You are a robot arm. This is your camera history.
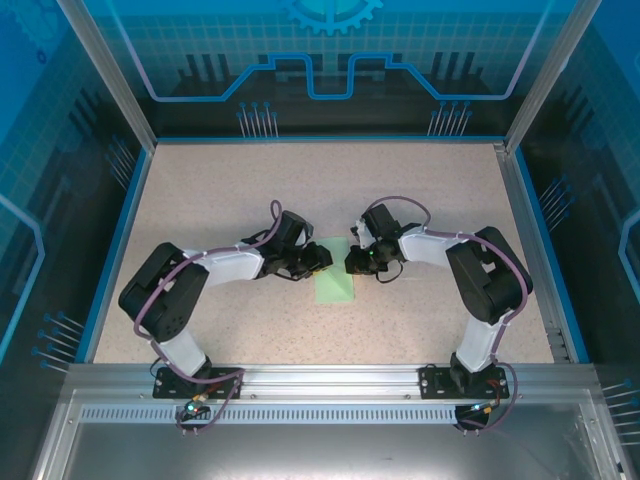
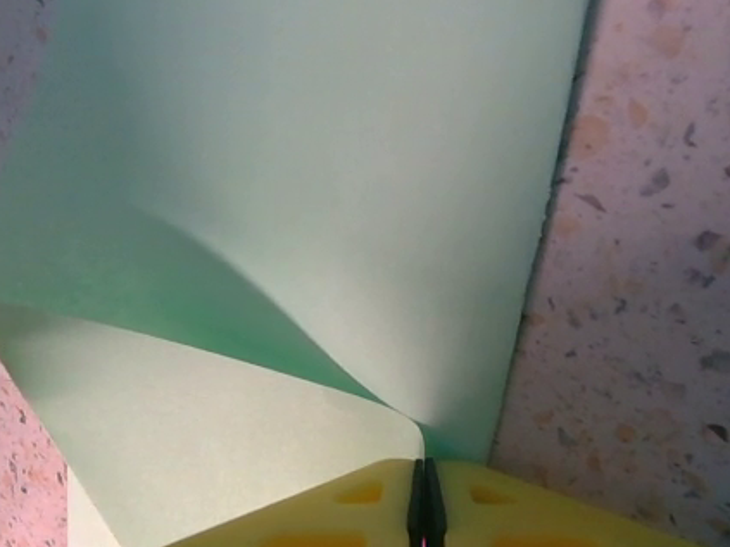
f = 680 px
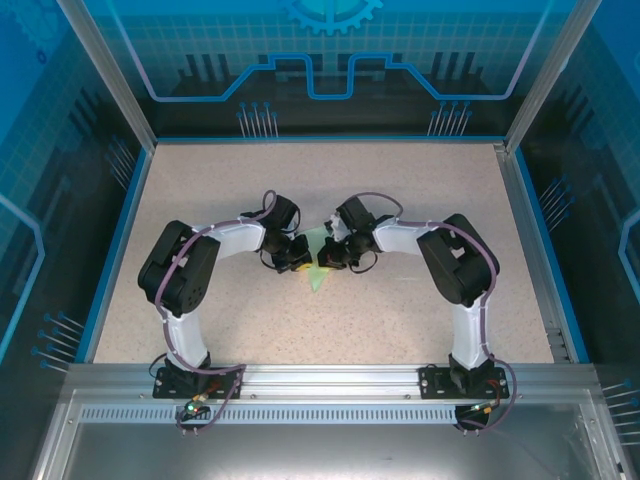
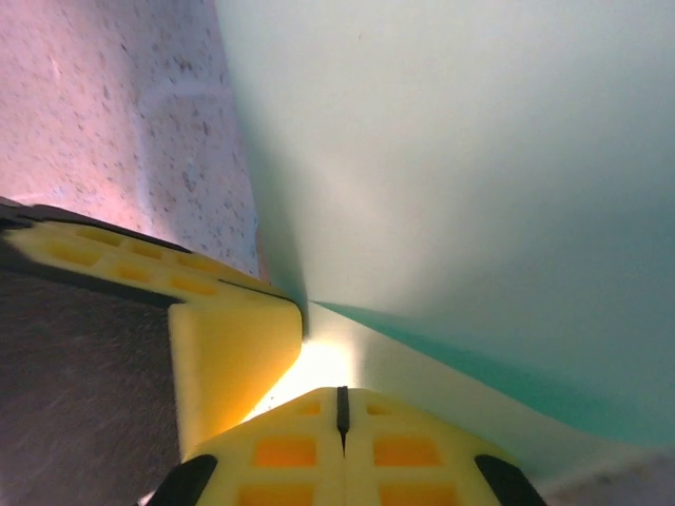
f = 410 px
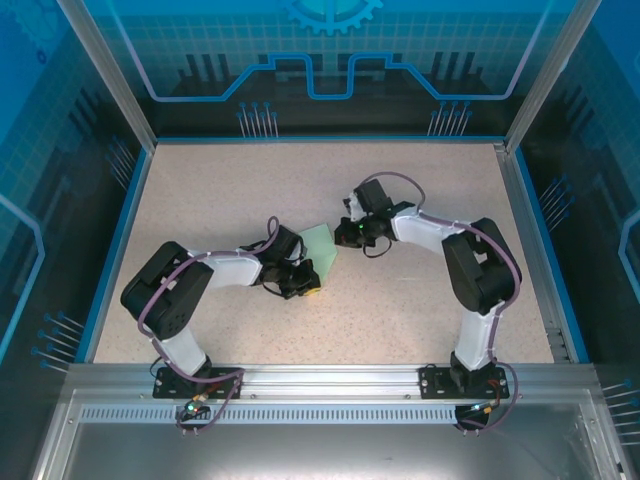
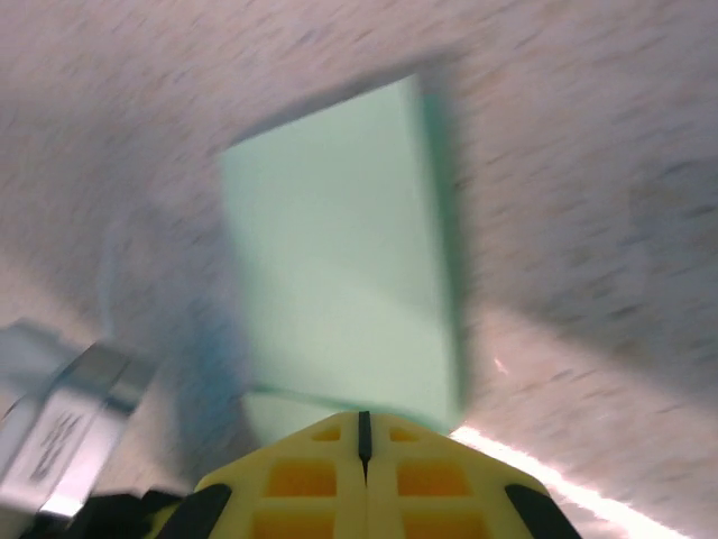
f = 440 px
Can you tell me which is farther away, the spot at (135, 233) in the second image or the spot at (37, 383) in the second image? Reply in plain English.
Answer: Measured from the camera, the farther of the spot at (135, 233) in the second image and the spot at (37, 383) in the second image is the spot at (37, 383) in the second image.
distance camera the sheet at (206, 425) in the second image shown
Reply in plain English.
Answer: The distance between the camera and the sheet at (206, 425) in the second image shown comes out to 125 millimeters.
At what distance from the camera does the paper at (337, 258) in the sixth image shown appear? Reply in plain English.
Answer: The paper at (337, 258) in the sixth image shown sits 150 millimeters from the camera.
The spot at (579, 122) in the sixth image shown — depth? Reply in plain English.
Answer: The spot at (579, 122) in the sixth image shown has a depth from the camera of 105 millimeters.
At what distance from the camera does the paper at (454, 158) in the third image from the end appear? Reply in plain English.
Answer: Along the camera's viewing axis, the paper at (454, 158) in the third image from the end is 69 millimeters out.
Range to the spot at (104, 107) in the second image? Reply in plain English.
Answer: The spot at (104, 107) in the second image lies at roughly 121 millimeters from the camera.
